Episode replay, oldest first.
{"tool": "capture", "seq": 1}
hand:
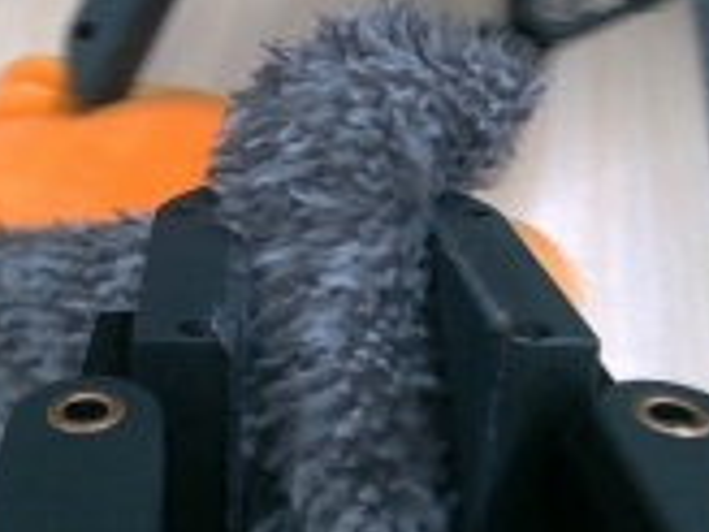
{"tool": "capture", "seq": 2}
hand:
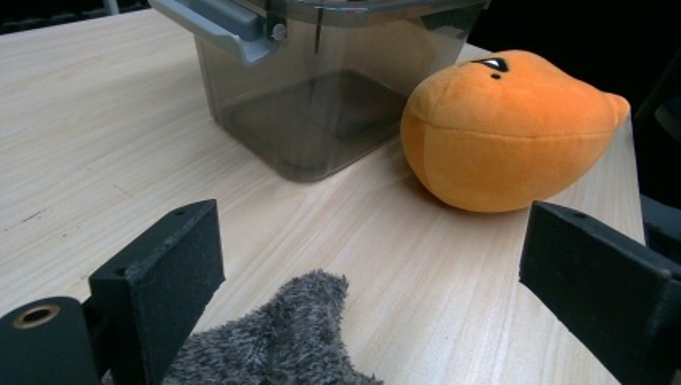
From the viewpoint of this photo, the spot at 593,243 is 0.07 meters away.
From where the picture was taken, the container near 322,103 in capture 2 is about 0.21 meters away.
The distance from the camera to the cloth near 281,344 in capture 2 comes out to 0.15 meters.
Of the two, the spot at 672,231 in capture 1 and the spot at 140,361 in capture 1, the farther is the spot at 672,231 in capture 1.
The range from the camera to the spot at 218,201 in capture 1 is 0.10 meters.
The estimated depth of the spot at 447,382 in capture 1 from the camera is 0.09 meters.
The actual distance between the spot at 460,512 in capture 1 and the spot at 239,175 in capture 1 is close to 0.04 meters.
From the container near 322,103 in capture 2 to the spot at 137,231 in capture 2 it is 0.13 meters.
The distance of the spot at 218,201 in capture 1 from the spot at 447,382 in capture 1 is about 0.03 meters.
